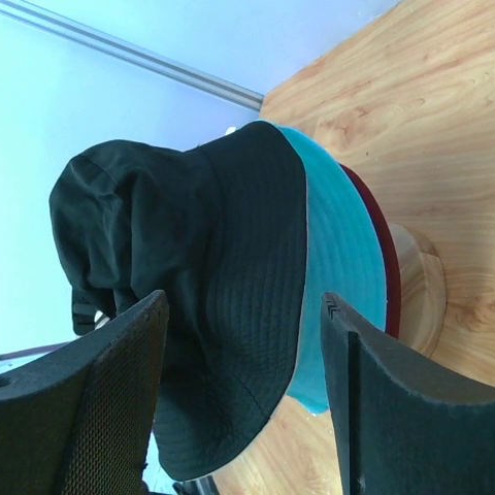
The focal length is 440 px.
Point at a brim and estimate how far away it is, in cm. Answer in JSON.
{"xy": [217, 406], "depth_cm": 27.1}
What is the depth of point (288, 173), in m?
0.278
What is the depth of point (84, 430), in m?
0.077
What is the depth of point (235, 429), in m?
0.260
